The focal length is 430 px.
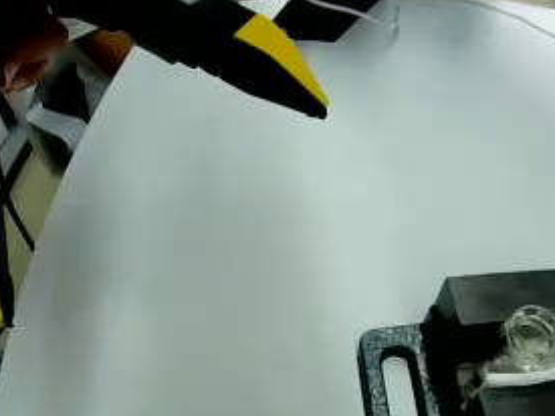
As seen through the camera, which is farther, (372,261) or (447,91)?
(447,91)

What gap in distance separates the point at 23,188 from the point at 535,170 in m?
1.952

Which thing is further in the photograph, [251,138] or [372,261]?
[251,138]

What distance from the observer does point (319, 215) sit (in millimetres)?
225

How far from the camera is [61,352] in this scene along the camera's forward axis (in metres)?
0.183

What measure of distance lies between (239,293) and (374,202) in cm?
8.8

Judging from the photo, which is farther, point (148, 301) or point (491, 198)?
point (491, 198)

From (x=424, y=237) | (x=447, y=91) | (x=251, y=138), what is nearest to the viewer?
(x=424, y=237)

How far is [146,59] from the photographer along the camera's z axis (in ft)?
1.413

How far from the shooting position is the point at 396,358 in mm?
159

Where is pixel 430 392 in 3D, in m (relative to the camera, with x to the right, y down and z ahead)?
(0.058, 0.067, 0.142)

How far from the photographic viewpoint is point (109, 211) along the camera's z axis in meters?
0.252

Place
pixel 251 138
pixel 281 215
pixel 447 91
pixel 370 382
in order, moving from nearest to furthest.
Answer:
1. pixel 370 382
2. pixel 281 215
3. pixel 251 138
4. pixel 447 91

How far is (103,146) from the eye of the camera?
0.311m

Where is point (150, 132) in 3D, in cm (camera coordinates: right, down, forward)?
(-9.4, -6.1, 31.2)

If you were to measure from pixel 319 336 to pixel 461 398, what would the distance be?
0.223 feet

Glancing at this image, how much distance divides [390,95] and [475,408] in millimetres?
250

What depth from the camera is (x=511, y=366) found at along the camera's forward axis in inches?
4.24

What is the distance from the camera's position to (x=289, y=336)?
0.573 ft

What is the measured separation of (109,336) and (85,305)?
28mm

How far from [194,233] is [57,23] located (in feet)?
0.437

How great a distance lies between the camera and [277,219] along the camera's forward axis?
22.6 cm

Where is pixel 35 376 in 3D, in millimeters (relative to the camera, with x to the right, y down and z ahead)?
(-122, 75, 175)
